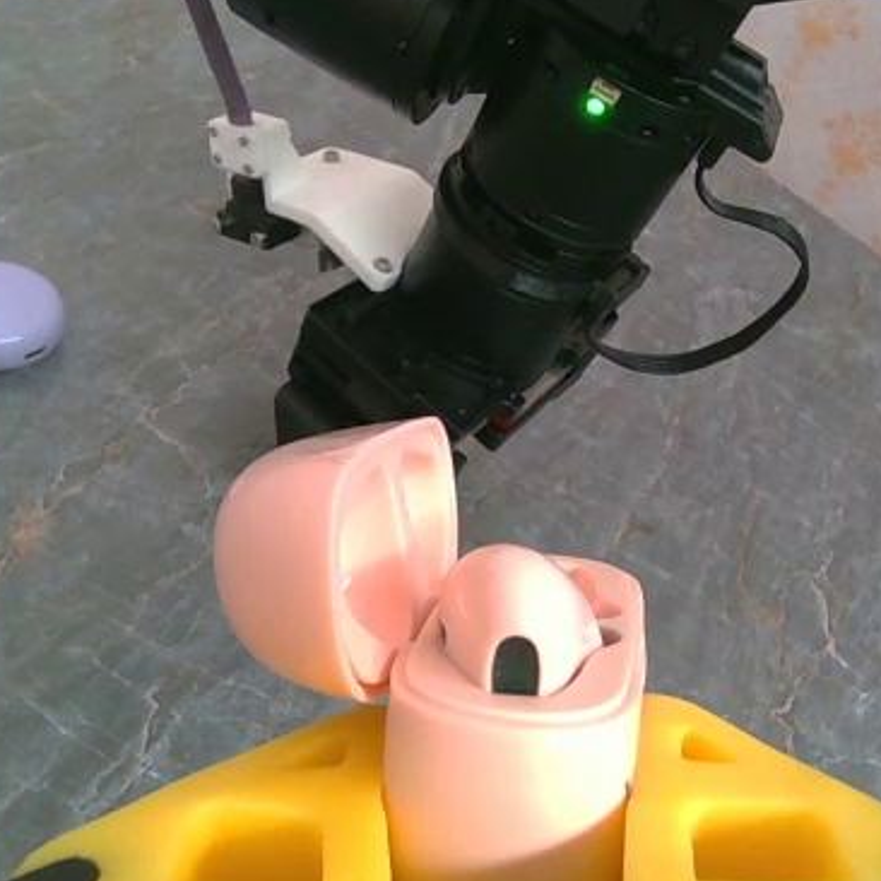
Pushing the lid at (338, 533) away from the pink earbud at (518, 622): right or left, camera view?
left
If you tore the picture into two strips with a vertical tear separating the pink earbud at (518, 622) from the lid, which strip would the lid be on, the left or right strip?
left
